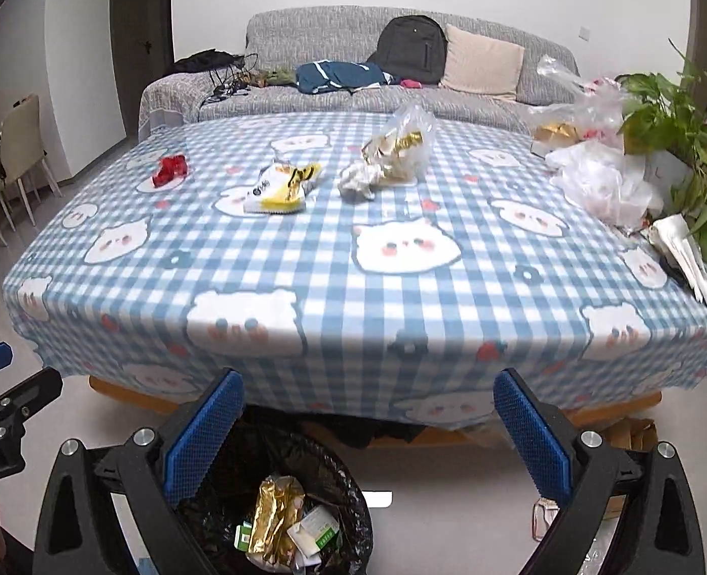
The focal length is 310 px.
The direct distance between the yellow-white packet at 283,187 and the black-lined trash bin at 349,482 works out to 358 mm.
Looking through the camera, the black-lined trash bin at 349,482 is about 310 mm away.
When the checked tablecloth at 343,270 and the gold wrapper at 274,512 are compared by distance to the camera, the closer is the checked tablecloth.
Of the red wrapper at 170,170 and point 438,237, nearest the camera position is point 438,237.
